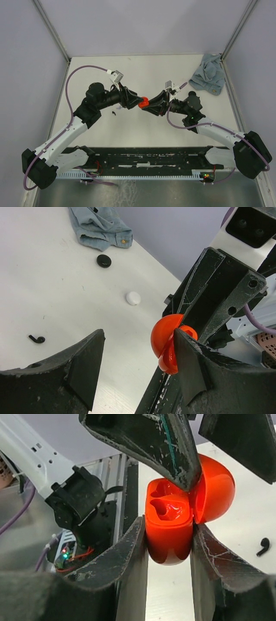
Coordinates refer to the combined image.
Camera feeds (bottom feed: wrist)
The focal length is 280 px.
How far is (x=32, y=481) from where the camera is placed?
46.3 cm

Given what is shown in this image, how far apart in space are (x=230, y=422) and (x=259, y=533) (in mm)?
326

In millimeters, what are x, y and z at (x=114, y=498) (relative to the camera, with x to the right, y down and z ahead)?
(-52, -45, 654)

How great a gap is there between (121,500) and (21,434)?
0.256 m

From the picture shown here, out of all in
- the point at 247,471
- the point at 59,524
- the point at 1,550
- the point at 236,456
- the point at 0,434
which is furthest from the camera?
the point at 1,550

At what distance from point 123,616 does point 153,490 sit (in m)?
0.076

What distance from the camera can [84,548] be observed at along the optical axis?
1.797 ft

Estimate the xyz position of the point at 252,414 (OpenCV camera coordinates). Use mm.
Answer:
(69, -62, 159)

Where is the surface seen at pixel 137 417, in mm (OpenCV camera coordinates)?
(0, -52, 143)

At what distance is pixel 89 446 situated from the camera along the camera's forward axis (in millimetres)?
784

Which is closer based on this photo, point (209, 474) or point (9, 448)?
point (209, 474)

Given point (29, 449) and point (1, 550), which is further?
point (1, 550)

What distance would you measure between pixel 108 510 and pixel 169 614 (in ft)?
0.908

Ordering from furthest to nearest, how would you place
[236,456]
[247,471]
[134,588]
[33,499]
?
[33,499] > [247,471] > [236,456] > [134,588]

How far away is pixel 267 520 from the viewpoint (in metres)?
0.467

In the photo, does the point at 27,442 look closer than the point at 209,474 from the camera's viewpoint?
No

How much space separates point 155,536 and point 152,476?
57.0 centimetres

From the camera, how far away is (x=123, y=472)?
0.719 meters

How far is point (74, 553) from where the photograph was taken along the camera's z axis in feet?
1.819

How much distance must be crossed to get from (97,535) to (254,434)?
1.350 feet

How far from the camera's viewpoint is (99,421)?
6.33 inches

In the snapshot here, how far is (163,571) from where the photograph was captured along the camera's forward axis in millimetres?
471

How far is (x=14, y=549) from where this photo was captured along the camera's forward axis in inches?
25.25
